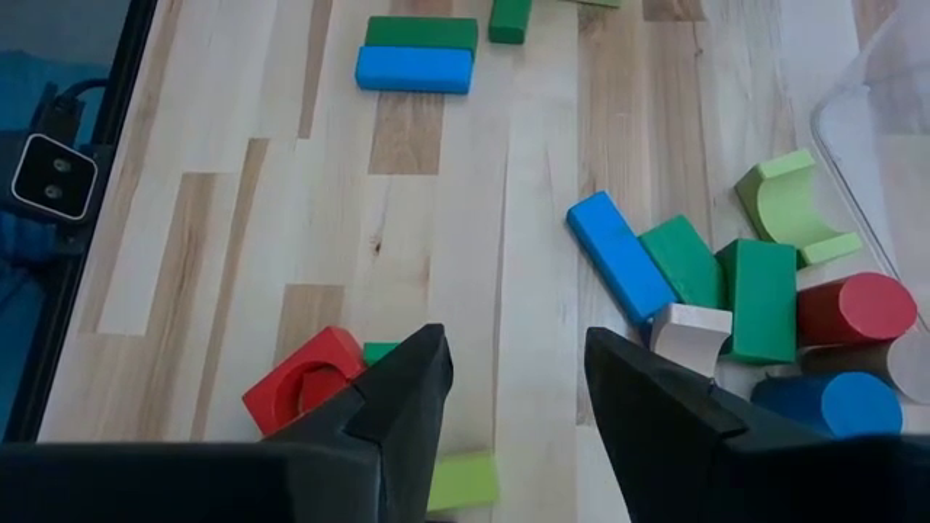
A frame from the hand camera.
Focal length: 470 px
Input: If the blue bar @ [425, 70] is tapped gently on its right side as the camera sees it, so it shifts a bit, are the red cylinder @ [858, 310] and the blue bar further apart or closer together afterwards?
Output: further apart
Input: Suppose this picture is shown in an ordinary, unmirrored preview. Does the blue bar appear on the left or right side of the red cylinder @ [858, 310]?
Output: left
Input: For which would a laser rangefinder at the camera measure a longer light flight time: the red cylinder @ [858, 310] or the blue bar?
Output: the blue bar
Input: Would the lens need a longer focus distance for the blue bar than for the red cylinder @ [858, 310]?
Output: yes
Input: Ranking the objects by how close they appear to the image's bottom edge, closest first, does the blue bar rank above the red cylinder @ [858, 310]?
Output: no
